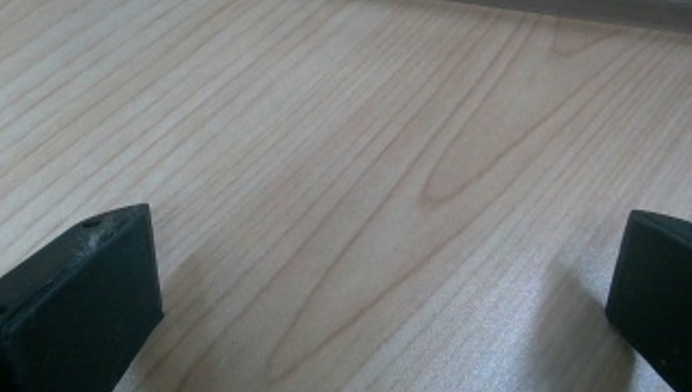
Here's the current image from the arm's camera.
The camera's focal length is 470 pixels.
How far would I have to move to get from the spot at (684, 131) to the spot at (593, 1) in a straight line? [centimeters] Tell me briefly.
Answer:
About 4.5 cm.
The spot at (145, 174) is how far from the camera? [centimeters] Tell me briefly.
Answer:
Around 10.8 cm.
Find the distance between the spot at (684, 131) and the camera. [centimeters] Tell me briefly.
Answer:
Somewhere near 11.8 cm.
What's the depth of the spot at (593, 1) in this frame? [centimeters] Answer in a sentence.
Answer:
It's about 13.6 cm away.
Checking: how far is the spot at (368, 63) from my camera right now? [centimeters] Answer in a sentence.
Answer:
I'd estimate 12.5 cm.
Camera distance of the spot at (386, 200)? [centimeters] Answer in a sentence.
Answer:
The spot at (386, 200) sits about 10.7 cm away.
